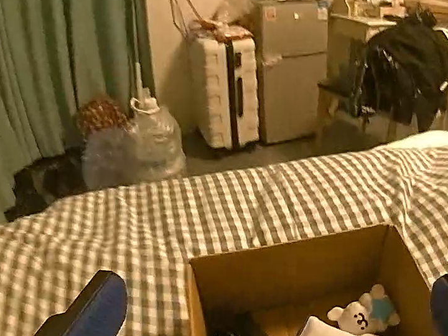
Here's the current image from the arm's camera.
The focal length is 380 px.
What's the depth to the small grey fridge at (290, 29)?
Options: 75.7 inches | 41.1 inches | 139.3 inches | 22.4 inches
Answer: 75.7 inches
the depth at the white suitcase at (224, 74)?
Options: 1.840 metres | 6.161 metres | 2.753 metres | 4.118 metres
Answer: 1.840 metres
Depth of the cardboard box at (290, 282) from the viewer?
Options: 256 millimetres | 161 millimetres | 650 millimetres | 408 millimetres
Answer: 408 millimetres
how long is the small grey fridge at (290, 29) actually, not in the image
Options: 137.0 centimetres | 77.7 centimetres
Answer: 77.7 centimetres
